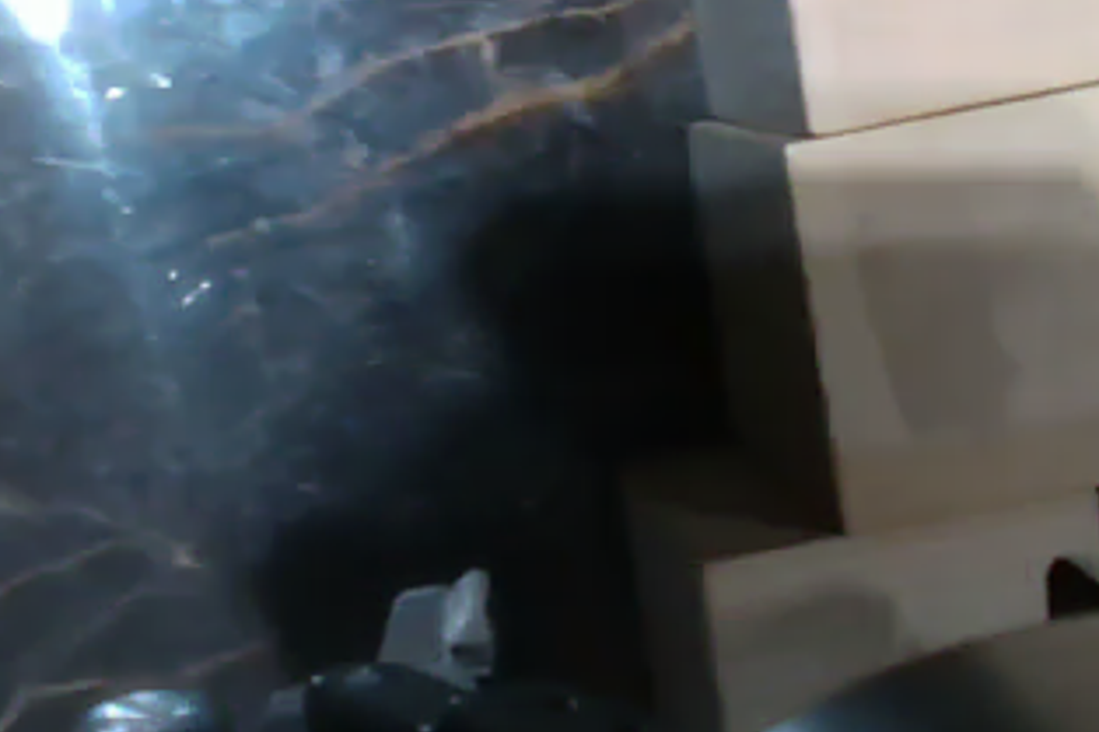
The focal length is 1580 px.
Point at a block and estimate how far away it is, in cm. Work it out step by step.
Location: (960, 257)
Opposite edges: (940, 116), (988, 509)
Apparent size = √((988 − 940)² + (509 − 116)²) = 396 px
Actual size ≈ 5.8 cm
Depth = focal length × actual size / apparent size = 1580 × 5.8 / 396 = 23.1 cm
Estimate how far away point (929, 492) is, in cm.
22.9
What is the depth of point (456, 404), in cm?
28.0
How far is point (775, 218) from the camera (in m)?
0.234
